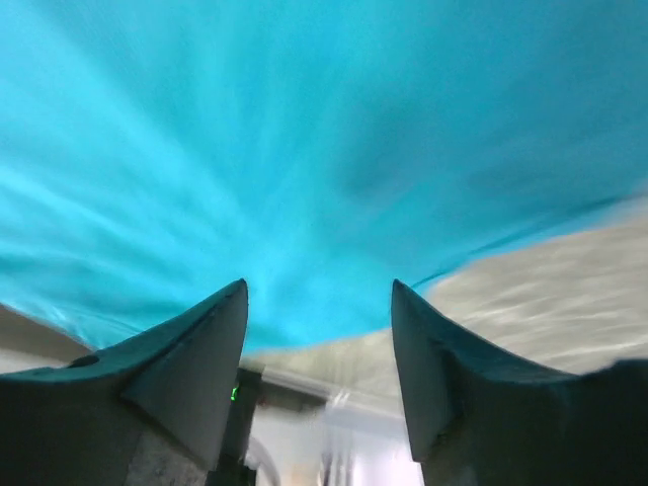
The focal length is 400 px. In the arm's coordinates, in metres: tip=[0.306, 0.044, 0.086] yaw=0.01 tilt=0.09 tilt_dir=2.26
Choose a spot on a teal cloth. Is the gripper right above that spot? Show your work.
Teal cloth: pixel (322, 151)
Where the gripper would land: (330, 179)
Offset right in the picture ≈ -0.003 m
Offset up in the picture ≈ 0.016 m
Picture right, in the arm's axes = (cos(yaw), sin(yaw)) = (cos(0.01), sin(0.01)) = (1.000, 0.010)
Picture up, in the arm's axes = (-sin(yaw), cos(yaw)) = (-0.010, 1.000)
Move = offset right × picture right + offset up × picture up = -0.003 × (1.000, 0.010) + 0.016 × (-0.010, 1.000) = (-0.003, 0.016) m
Target = tip + move = (0.306, 0.044) + (-0.003, 0.016) = (0.303, 0.060) m
Length of the move = √((-0.003)² + 0.016²) = 0.016 m
Lined up (within 0.02 m)? 0.016 < 0.02, so yes
